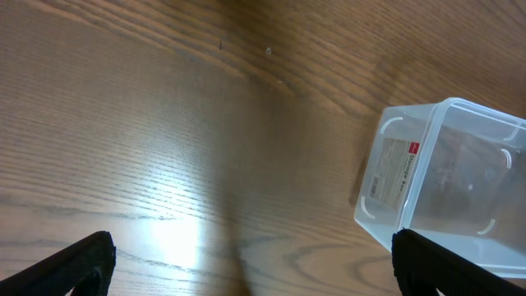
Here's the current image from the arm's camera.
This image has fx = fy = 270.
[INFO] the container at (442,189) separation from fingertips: 17.2 in
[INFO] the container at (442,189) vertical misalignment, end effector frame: 6.8 in down
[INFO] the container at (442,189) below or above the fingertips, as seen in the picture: above
